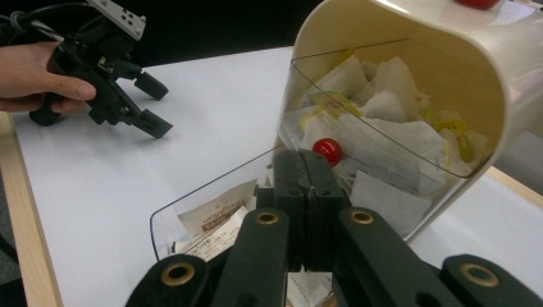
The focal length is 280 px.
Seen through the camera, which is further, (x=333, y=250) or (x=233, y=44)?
(x=233, y=44)

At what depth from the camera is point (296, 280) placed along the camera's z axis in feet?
0.582

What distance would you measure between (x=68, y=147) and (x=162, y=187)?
116 millimetres

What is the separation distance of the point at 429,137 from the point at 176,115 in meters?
0.320

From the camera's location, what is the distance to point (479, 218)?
33.4 cm

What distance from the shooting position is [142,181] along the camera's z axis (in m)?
0.287

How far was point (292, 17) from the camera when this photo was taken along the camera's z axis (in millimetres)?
612

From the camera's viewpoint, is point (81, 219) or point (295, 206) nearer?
point (295, 206)

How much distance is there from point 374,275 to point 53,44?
355 mm

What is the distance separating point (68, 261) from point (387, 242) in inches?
9.97

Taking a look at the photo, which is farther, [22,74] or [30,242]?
[22,74]

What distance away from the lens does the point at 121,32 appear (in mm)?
273

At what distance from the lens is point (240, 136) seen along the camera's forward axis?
1.204ft

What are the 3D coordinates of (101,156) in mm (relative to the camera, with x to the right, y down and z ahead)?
(-183, 4, 300)

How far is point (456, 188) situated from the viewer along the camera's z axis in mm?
128

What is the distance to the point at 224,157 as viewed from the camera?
333mm

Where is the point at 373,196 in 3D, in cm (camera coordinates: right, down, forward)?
(5.7, 2.4, 15.5)

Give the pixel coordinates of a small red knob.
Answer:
(328, 150)
